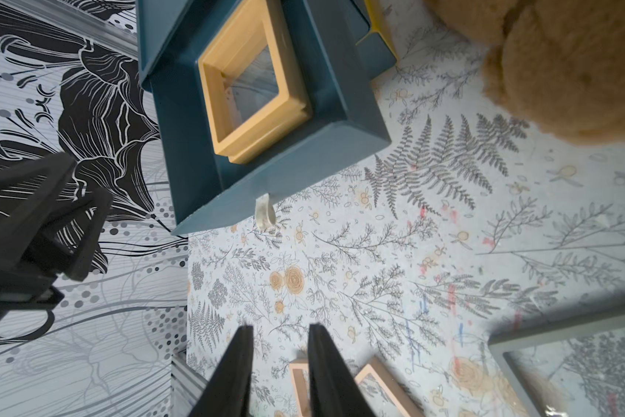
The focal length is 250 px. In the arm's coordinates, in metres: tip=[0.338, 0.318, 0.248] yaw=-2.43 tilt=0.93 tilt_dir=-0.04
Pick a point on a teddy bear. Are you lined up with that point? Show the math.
Teddy bear: at (555, 25)
Spot straight below the gripper: (437, 270)
Gap right in the picture ≈ 0.090 m
Gap up in the picture ≈ 0.151 m
Picture right, in the arm's axes = (cos(yaw), sin(yaw)) = (cos(-2.43), sin(-2.43)) = (-0.757, -0.653)
Picture up, in the arm's axes = (-sin(yaw), cos(yaw)) = (0.653, -0.757)
Move = gap right × picture right + gap up × picture up = 0.090 × (-0.757, -0.653) + 0.151 × (0.653, -0.757) = (0.030, -0.173) m
Target = tip + move = (0.338, 0.318) + (0.030, -0.173) = (0.368, 0.145) m
Distance to move = √(0.030² + (-0.173)²) = 0.176 m
Lined up (within 0.02 m)? 0.176 ≥ 0.02, so no
